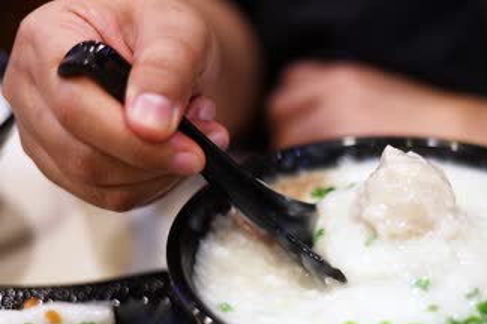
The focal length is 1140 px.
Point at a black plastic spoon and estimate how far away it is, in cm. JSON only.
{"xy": [218, 167], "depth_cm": 41.7}
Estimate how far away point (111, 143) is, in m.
0.391
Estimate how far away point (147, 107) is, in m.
0.380
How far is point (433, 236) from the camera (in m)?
0.408
